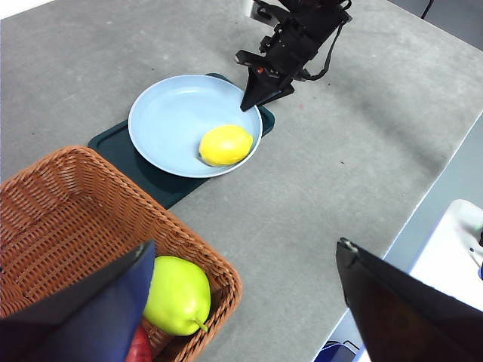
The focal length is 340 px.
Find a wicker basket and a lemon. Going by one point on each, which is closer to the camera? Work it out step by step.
Wicker basket: at (53, 219), depth ~ 43.8 cm
Lemon: at (226, 145), depth ~ 48.6 cm
Compare the depths: 43.8 < 48.6
Answer: wicker basket
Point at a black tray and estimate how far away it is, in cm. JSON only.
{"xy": [152, 177], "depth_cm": 49.7}
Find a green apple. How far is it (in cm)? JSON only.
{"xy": [177, 295], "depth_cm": 33.3}
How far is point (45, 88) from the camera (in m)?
0.572
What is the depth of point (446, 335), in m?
0.072
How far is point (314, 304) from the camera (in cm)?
42.8
